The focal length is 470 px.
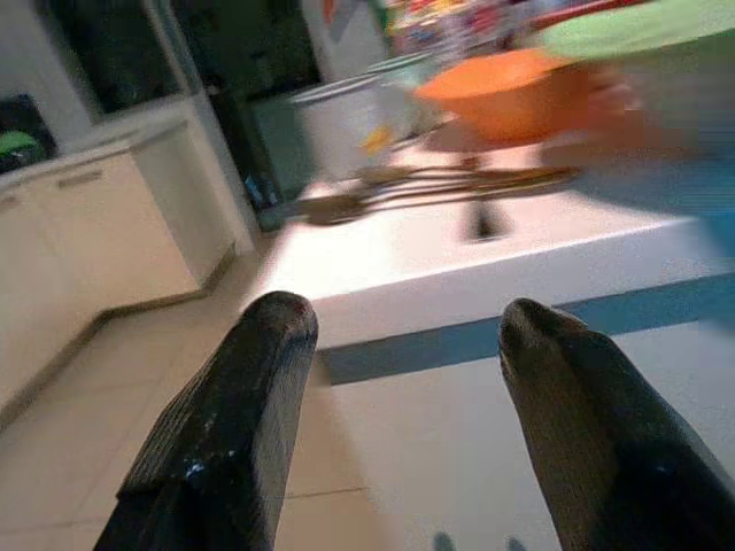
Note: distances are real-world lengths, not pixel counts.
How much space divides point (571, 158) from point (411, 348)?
0.18 meters

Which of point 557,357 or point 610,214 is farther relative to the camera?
point 610,214

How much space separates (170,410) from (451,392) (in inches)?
9.78

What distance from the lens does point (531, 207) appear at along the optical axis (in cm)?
29.1

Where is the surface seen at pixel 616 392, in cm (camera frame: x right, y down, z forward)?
(3.4, 1.6, 6.5)

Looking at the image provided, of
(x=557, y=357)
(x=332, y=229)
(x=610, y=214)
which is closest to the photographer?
(x=557, y=357)

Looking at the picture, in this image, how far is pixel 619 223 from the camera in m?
0.24

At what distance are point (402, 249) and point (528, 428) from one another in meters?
0.20

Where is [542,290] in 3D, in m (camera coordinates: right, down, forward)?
(0.089, 0.007, 0.244)

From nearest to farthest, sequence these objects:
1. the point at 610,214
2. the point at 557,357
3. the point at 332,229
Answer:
the point at 557,357 < the point at 610,214 < the point at 332,229

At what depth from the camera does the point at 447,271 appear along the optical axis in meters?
0.25

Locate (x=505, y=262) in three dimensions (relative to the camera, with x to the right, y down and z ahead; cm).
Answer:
(7.0, -0.8, 24.5)

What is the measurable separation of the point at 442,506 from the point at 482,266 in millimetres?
222

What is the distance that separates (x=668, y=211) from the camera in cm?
24.1

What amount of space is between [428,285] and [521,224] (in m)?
0.07

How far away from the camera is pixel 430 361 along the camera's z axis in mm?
281

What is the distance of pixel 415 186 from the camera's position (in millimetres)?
370

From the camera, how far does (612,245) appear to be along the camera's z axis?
0.775 feet

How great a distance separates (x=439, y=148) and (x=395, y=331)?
0.23 m

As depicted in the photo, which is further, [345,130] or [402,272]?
[345,130]

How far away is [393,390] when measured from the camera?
0.29m

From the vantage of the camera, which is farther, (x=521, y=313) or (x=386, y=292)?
(x=386, y=292)

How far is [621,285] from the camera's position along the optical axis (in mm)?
243
